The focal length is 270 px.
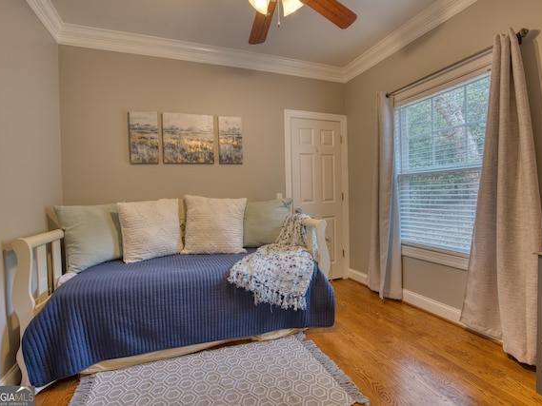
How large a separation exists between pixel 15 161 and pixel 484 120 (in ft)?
9.62

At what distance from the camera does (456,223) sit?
2.03 meters

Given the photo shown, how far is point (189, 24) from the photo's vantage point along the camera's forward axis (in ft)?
7.38

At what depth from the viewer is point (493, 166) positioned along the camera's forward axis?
5.51 feet

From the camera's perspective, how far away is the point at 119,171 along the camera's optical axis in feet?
8.02

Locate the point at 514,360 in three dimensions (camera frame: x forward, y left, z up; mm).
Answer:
(1561, -1428, -926)

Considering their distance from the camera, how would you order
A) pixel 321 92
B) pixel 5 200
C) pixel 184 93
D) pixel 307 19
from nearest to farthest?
1. pixel 5 200
2. pixel 307 19
3. pixel 184 93
4. pixel 321 92

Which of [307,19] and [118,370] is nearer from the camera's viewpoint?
[118,370]

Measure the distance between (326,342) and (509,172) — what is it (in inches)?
61.1

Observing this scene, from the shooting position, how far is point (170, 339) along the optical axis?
1.66 m

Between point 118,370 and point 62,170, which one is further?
point 62,170

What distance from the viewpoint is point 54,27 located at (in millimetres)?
2163

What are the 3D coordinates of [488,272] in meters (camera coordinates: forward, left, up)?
(1.72, -1.40, -0.45)

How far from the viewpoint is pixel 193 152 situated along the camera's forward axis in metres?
2.61

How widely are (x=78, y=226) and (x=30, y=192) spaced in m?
0.34

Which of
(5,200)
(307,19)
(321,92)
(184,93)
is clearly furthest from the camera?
(321,92)

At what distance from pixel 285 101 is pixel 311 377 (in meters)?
2.51

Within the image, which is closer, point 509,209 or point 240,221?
point 509,209

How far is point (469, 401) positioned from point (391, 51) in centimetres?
263

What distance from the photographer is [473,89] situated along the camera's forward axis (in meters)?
1.88

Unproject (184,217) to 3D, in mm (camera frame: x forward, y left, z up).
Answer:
(2423, 756, -125)

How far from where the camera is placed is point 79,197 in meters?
2.35

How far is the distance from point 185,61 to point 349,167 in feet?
6.59
